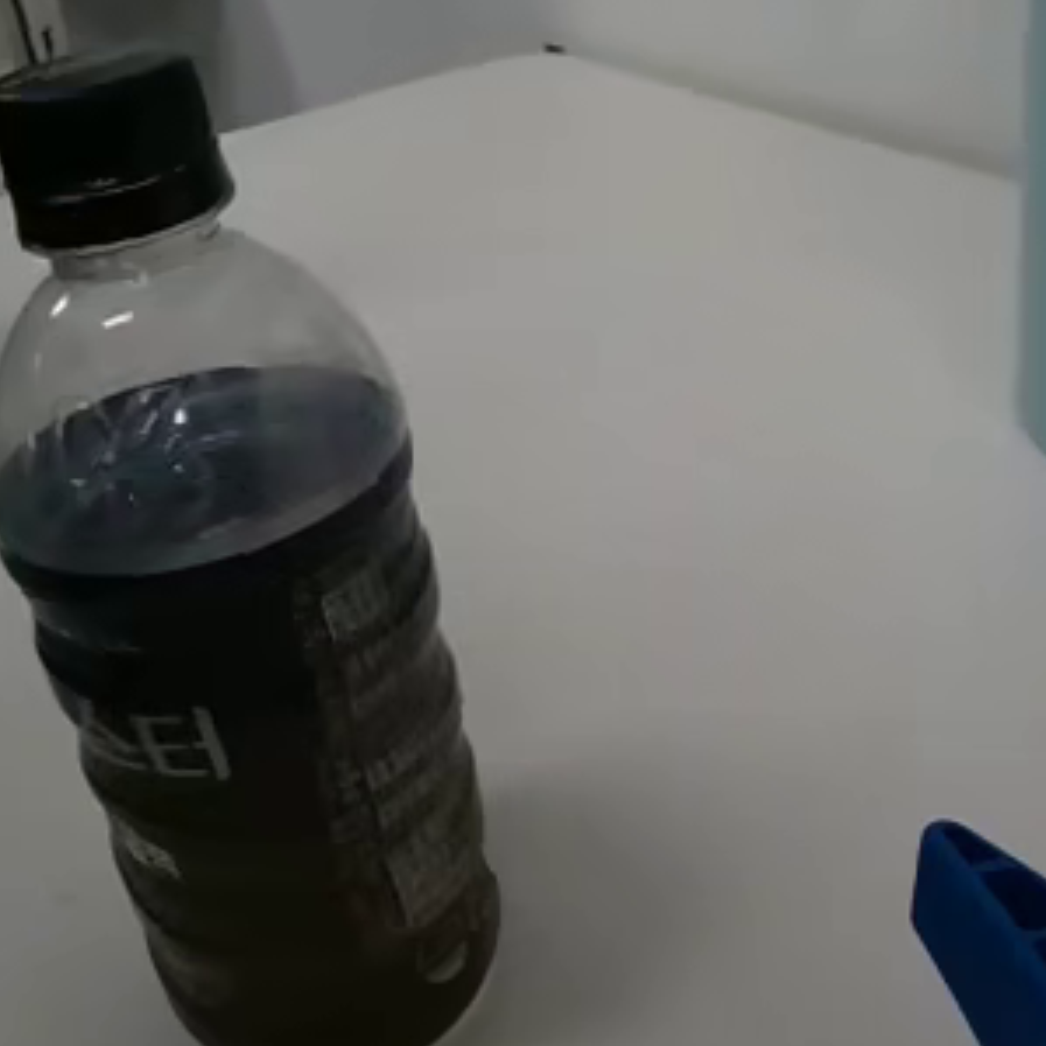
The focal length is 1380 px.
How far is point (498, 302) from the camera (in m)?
0.571
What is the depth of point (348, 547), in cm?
20.7
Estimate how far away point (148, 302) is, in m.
0.198
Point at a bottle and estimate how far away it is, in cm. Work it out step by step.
Location: (243, 638)
Edge pixels: (28, 605), (423, 528)
Apparent span = sqrt((423 - 28)**2 + (605 - 528)**2) = 402 px
Actual span ~ 6.3 cm
Distance = focal length * actual span / apparent span = 1380 * 6.3 / 402 = 21.6 cm
